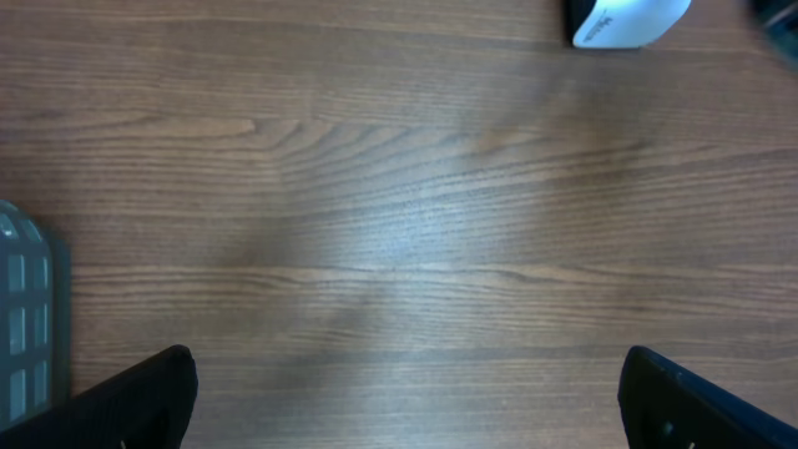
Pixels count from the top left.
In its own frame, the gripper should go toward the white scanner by 18.8cm right and 7.6cm up.
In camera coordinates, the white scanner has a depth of 35.5cm.
